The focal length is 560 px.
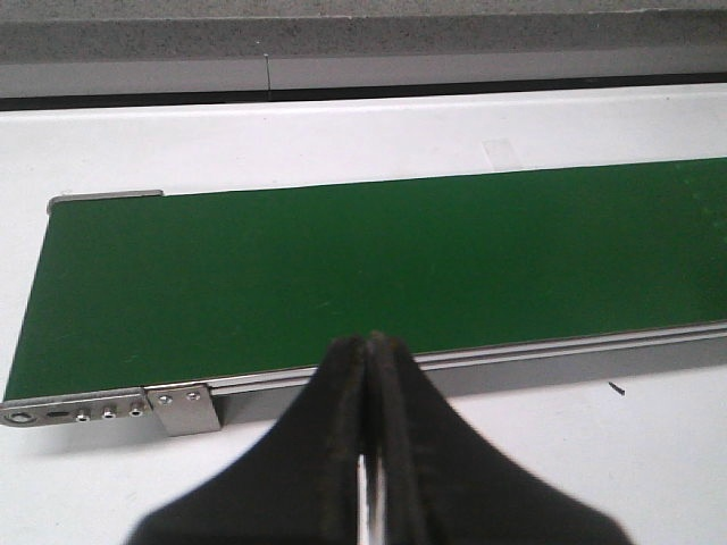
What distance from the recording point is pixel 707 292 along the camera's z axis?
384 mm

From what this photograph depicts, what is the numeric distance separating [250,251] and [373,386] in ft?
0.956

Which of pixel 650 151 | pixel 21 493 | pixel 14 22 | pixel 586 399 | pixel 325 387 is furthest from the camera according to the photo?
pixel 650 151

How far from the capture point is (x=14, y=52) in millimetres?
505

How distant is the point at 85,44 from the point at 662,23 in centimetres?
55.3

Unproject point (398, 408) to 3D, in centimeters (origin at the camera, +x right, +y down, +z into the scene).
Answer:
(0.5, 2.3, 8.2)

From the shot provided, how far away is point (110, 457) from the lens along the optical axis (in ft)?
1.190

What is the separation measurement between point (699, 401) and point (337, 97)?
1.407 feet

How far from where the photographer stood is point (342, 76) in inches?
22.94

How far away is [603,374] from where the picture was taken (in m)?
0.418

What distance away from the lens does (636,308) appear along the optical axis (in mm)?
371

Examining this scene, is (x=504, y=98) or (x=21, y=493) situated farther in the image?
(x=504, y=98)

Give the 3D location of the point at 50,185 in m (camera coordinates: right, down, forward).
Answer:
(-0.276, -0.056, 0.496)

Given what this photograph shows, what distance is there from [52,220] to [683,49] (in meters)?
0.632

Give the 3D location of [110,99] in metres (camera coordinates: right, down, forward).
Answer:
(-0.255, -0.151, 0.568)

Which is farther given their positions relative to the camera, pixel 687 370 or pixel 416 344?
pixel 687 370

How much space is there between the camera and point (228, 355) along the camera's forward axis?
334 mm

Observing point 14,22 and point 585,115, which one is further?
point 585,115

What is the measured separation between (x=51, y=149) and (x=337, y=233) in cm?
31.0

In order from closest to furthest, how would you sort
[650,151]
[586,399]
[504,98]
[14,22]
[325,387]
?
1. [325,387]
2. [586,399]
3. [14,22]
4. [650,151]
5. [504,98]

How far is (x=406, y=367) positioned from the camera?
0.315ft

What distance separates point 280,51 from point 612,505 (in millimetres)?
464

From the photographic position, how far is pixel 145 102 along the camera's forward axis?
572 mm
